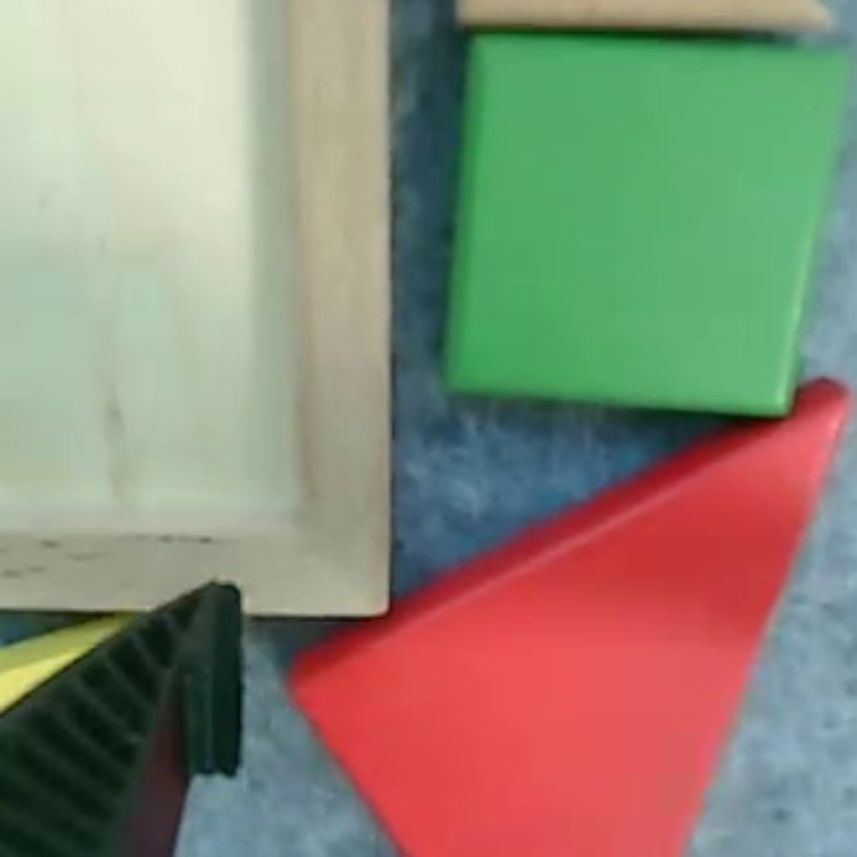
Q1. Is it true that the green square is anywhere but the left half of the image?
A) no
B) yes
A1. B)

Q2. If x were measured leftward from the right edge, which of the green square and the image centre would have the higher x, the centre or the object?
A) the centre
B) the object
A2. A)

